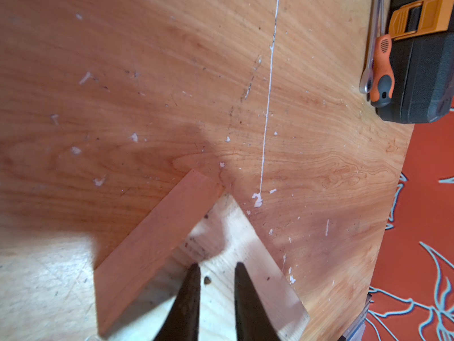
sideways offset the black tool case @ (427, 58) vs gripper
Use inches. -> Close to 10.7 in to the right.
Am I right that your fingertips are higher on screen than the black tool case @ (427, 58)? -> No.
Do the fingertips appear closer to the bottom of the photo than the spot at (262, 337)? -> No.
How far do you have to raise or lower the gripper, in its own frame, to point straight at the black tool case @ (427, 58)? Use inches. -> Move the gripper 3.6 in up.
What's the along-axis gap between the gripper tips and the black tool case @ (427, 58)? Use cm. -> It's 21.3 cm.
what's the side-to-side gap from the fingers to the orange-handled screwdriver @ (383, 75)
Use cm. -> 22.2 cm to the right, approximately.
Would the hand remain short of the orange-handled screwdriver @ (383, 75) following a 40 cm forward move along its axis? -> no
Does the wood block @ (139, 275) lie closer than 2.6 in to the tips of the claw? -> yes
